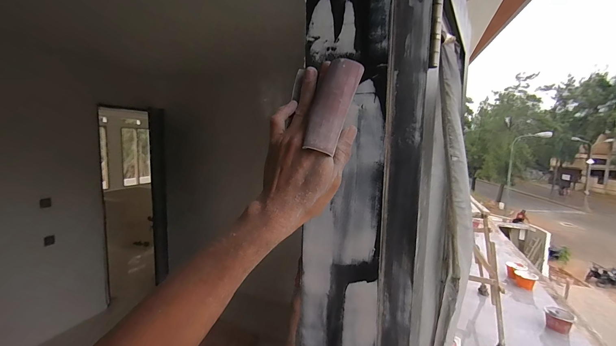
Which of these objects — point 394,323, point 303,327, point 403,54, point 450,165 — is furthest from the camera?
point 450,165

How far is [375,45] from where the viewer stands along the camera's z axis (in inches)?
11.56

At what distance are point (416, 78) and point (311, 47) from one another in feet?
0.399

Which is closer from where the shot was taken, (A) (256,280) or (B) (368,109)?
(B) (368,109)

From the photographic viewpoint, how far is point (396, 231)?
31.2 cm

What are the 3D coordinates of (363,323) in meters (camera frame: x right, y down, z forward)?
(0.064, 0.176, 0.327)

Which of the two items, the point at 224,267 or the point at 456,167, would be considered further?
the point at 456,167

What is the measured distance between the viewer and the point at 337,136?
27.9cm

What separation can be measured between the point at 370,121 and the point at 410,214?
11.0 cm

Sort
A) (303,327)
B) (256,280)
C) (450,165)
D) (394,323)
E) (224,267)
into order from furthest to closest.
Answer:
1. (256,280)
2. (450,165)
3. (303,327)
4. (394,323)
5. (224,267)

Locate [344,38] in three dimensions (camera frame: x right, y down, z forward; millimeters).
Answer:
(40, -147, 304)

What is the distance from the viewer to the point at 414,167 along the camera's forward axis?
0.975 feet

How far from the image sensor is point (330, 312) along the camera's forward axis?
342 millimetres

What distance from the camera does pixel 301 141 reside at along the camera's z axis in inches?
11.11

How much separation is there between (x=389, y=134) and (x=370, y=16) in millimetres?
125

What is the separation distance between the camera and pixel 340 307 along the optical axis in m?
0.336

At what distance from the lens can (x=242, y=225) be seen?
279 mm

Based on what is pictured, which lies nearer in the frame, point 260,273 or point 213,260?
point 213,260

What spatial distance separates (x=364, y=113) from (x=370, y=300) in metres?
0.212

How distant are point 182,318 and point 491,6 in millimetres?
2665

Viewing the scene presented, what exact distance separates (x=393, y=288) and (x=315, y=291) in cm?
9.4

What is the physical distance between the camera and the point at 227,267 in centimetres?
26.1

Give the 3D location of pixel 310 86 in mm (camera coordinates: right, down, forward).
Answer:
(3, -97, 311)
